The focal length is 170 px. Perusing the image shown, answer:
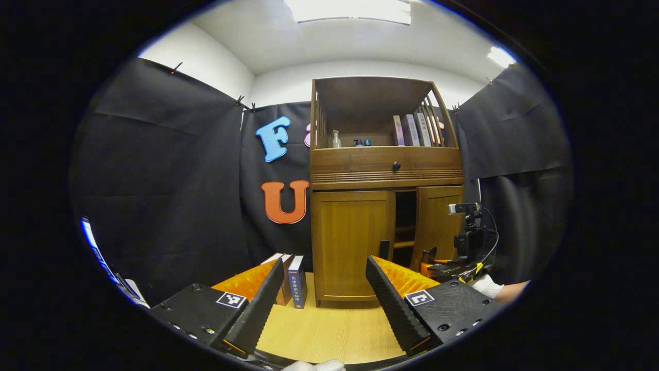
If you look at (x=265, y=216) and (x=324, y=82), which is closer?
(x=324, y=82)

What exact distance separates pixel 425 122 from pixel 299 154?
741 millimetres

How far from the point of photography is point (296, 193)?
96.5cm

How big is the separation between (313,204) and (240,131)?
91.4 centimetres

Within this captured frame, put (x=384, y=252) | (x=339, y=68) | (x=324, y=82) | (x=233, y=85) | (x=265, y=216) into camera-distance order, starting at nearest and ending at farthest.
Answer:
(x=384, y=252), (x=324, y=82), (x=265, y=216), (x=233, y=85), (x=339, y=68)

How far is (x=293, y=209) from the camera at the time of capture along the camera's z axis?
96.7 centimetres

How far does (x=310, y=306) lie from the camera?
1.693ft

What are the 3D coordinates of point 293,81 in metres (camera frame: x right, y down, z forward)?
(-0.356, -1.297, 1.394)

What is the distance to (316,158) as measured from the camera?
512 mm

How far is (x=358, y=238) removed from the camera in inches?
19.14

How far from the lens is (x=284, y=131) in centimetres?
98.8

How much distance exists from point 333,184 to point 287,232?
0.63 meters

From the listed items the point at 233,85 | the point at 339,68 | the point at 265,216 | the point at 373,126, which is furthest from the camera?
the point at 339,68

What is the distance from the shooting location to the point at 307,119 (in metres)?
0.99

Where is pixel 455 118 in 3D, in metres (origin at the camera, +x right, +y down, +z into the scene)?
(1.070, -0.655, 0.934)

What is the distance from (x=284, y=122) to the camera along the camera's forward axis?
99.1 centimetres

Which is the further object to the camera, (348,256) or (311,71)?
(311,71)

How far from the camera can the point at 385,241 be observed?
0.47m

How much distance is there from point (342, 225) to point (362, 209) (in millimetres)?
84

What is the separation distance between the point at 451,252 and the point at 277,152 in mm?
1077

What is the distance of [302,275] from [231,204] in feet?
2.08

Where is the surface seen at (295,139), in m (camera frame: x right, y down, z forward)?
(-0.196, -0.343, 0.986)

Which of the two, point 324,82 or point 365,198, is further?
point 324,82
